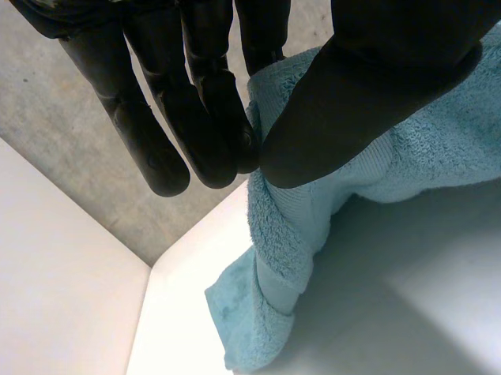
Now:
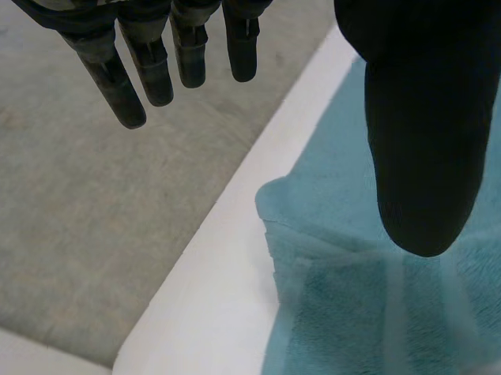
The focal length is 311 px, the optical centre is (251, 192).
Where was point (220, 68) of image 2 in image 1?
[310, 32]
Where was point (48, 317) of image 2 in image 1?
[115, 211]
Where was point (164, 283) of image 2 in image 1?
[209, 214]
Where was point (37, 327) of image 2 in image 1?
[107, 216]
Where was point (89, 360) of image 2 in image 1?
[137, 255]
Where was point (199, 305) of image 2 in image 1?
[229, 236]
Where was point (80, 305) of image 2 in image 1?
[140, 210]
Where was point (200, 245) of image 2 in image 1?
[246, 190]
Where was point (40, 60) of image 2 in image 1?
out of view
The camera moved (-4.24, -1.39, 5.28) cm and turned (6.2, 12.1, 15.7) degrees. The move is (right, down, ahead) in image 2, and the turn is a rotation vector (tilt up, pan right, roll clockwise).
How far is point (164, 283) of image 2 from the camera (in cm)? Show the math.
In image 1: (209, 214)
Lens distortion: small
With the camera's turn undone = (209, 214) rotated by (-6.2, -12.1, -15.7) degrees = (152, 271)
Shift in x = 152 - 164 = -12 px
Pixels from centre = 152 - 251 = -99 px
Depth = (focal length * move right - pixels from centre * move ahead) / shift = (311 * (-4.24) - (-99) * 5.28) / (-12) = (-1318.64 - (-522.72)) / (-12) = -795.92 / (-12) = 66.3 cm
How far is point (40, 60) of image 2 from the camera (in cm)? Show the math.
In image 1: out of view, so can't triangulate
Depth by eye ≈ 54.8 cm
